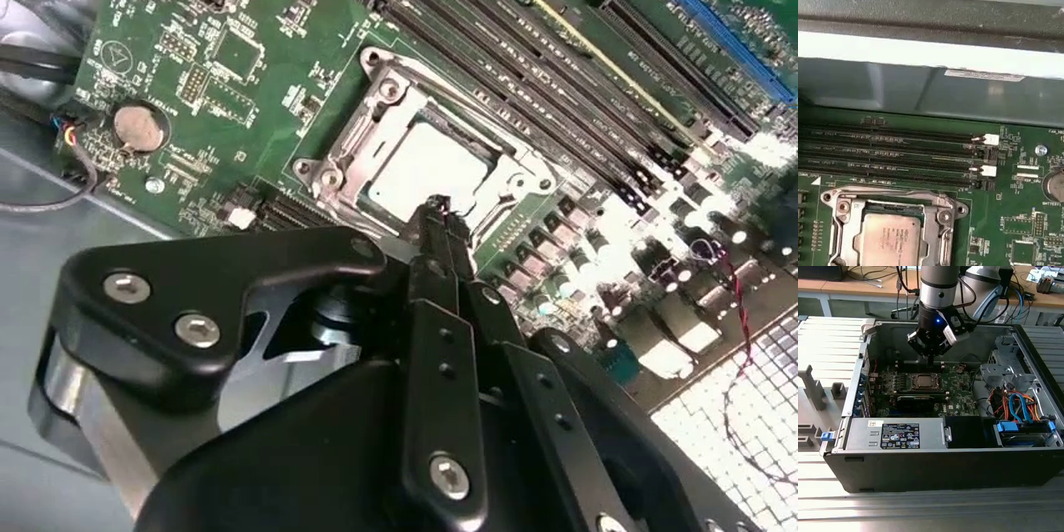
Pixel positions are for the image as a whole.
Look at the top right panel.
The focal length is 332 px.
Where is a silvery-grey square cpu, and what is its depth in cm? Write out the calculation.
Pixel: (890, 243)
Endpoints: (857, 243), (918, 248)
Span in the image = √((918 - 857)² + (248 - 243)²) = 61 px
Real span ≈ 4.1 cm
Depth = focal length × real span / span in the image = 332 × 4.1 / 61 = 22.3 cm
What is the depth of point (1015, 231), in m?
0.229
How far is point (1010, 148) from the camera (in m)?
0.231
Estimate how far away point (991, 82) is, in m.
0.138
